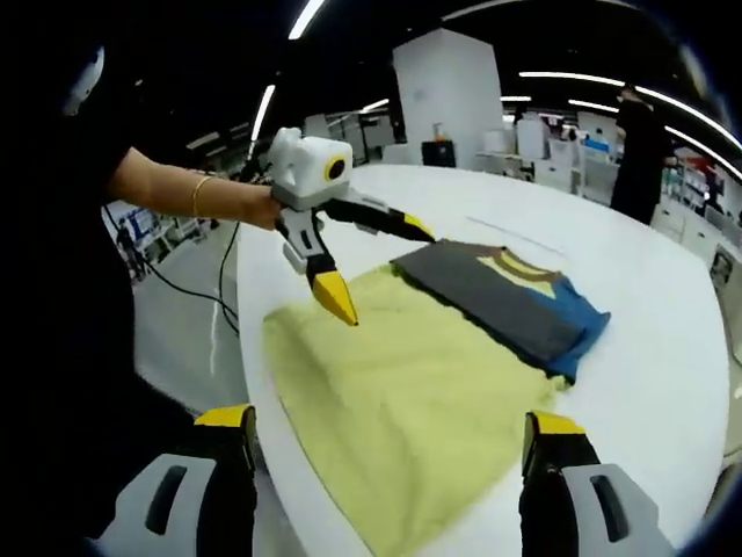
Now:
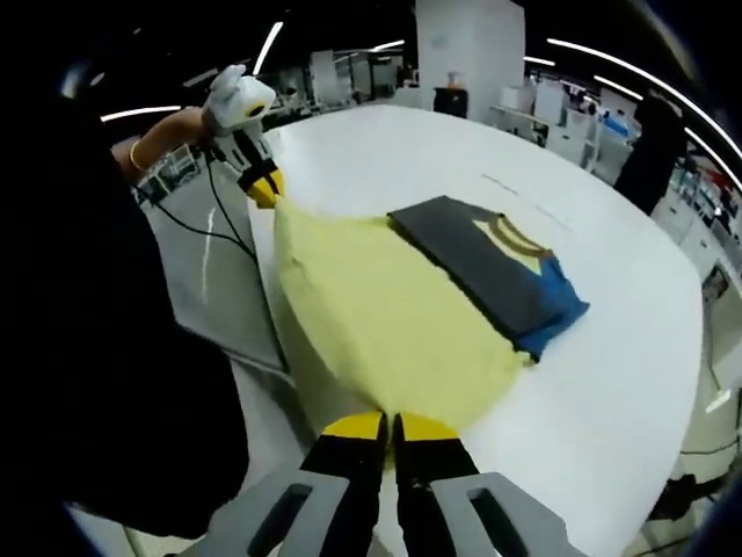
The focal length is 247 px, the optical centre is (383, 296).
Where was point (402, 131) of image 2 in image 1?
[393, 188]
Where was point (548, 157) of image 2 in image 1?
[540, 190]
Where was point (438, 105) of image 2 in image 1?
[427, 159]
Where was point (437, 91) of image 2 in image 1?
[425, 145]
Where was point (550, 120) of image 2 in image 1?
[534, 155]
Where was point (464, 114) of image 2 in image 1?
[453, 164]
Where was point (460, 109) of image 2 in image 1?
[449, 160]
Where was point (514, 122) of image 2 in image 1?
[501, 165]
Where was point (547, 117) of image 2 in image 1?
[532, 154]
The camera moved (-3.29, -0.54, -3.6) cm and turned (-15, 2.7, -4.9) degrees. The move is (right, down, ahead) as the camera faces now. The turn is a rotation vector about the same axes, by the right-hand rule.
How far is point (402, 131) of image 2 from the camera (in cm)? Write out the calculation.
Same point in image 1: (393, 188)
Lens distortion: too large to triangulate
Depth ≈ 85.9 cm
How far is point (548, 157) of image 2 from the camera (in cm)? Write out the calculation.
Same point in image 1: (540, 190)
Lens distortion: too large to triangulate
Depth ≈ 70.5 cm
